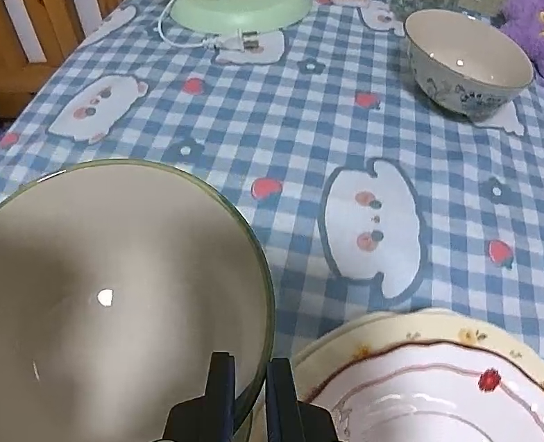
Compare the depth of the stacked plates located at (x=452, y=409) and pixel (x=188, y=159). Which is farther?
The farther one is pixel (x=188, y=159).
Is pixel (x=279, y=276) more than 480 millimetres from where the picture was taken? Write 1 for yes and 0 for no.
0
How much extra depth does pixel (x=111, y=80) have over pixel (x=171, y=289)?
237 millimetres more distance.
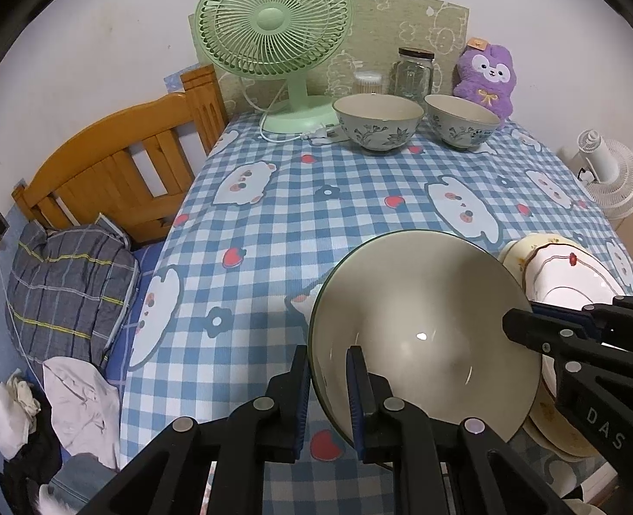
Compare the depth of the large cream bowl located at (x=424, y=327) and the wooden headboard located at (x=117, y=167). Which is farther?
The farther one is the wooden headboard.
Is the blue checked cloth located at (x=325, y=224) more than 500 millimetres from where the picture was taken? Write 1 for yes and 0 for no.
0
How much extra depth does pixel (x=443, y=156) have over pixel (x=354, y=302)?
215 millimetres more distance.
